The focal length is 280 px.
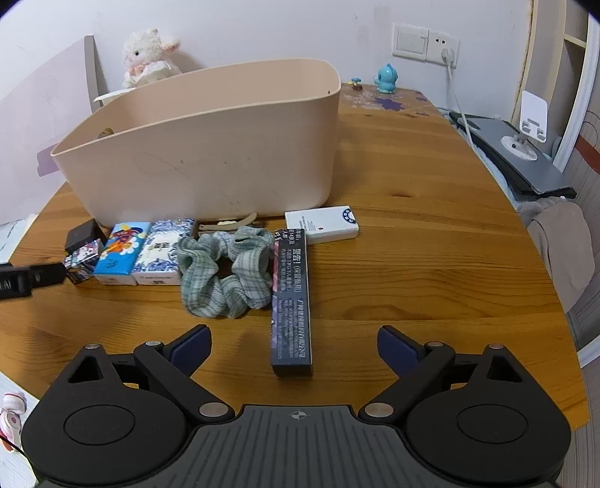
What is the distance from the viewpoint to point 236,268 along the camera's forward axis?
7.06 inches

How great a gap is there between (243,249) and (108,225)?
182mm

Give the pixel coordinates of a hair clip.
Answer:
[229,225]

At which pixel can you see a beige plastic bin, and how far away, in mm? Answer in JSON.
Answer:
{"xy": [210, 161], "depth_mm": 195}

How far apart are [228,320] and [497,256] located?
0.821 feet

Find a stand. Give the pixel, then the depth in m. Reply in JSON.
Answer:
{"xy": [527, 151], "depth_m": 0.437}

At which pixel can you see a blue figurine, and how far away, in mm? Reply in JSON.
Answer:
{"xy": [386, 79], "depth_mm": 497}

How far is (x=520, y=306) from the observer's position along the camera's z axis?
0.187 metres

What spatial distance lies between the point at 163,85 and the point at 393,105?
1.382 feet

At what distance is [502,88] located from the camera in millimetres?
501

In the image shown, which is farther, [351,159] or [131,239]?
[351,159]

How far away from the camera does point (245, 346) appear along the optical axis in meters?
0.184

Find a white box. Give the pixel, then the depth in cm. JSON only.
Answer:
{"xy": [323, 225], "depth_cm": 23.5}

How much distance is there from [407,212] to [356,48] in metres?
0.511

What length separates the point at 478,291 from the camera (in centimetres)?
20.1

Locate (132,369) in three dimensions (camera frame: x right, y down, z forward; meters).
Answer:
(-0.057, 0.036, 0.077)

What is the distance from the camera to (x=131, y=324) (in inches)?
7.72

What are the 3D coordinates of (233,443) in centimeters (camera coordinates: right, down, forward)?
(-1.3, 3.6, 4.6)

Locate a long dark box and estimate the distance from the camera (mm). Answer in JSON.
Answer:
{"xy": [291, 300], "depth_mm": 181}

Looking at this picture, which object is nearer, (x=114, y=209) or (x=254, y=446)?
(x=254, y=446)

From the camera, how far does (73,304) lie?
0.685 feet

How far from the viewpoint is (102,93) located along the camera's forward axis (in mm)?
554

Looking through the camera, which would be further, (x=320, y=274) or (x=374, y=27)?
(x=374, y=27)
